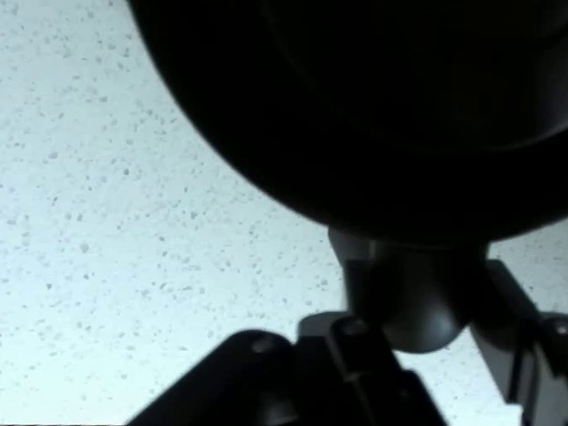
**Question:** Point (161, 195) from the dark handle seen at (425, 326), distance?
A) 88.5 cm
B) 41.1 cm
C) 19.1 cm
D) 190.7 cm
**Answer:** C) 19.1 cm

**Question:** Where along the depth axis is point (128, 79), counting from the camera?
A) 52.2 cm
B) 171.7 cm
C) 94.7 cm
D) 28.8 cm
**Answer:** D) 28.8 cm

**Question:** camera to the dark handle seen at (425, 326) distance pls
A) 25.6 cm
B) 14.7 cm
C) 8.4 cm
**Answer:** B) 14.7 cm

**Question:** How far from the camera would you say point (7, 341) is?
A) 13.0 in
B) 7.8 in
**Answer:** A) 13.0 in

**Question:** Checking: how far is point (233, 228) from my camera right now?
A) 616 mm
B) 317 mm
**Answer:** B) 317 mm

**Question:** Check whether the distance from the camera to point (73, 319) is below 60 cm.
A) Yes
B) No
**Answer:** A) Yes

